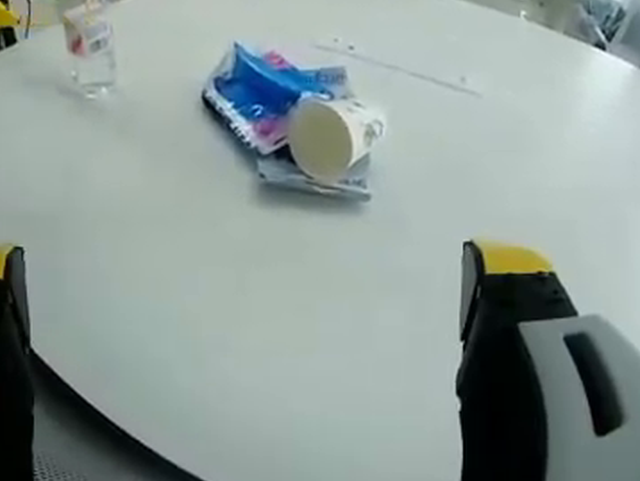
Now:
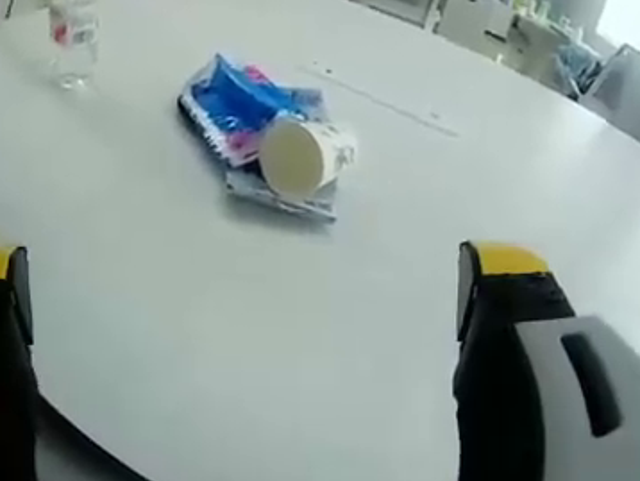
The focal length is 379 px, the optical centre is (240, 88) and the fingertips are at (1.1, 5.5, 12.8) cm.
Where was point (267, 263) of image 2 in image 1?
[304, 248]
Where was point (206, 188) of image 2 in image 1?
[237, 179]
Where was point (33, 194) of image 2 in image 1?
[64, 204]
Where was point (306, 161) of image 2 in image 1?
[335, 141]
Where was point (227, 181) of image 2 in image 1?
[259, 170]
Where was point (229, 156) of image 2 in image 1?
[258, 144]
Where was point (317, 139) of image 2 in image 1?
[343, 117]
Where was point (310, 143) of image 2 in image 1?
[336, 122]
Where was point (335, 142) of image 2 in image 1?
[362, 117]
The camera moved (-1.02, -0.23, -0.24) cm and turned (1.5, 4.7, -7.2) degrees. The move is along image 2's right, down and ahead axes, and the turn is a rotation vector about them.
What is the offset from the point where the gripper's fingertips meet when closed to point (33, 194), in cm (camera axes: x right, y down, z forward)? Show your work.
In image 1: (64, 204)
Lens distortion: too large to triangulate
Estimated depth: about 29.7 cm
Right of the camera: about -18.9 cm
Down from the camera: about 9.6 cm
From the fingertips = (right, down, depth) - fingertips = (-18.9, 9.6, 29.7) - (1.1, 5.5, 12.8) = (-20.0, 4.1, 16.9) cm
Between the fingers? no
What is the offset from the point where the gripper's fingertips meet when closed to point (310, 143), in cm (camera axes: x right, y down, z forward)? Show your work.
In image 1: (336, 122)
Lens distortion: too large to triangulate
Estimated depth: about 31.5 cm
Right of the camera: about 5.9 cm
Down from the camera: about 4.7 cm
From the fingertips = (right, down, depth) - fingertips = (5.9, 4.7, 31.5) - (1.1, 5.5, 12.8) = (4.8, -0.8, 18.7) cm
Between the fingers? no
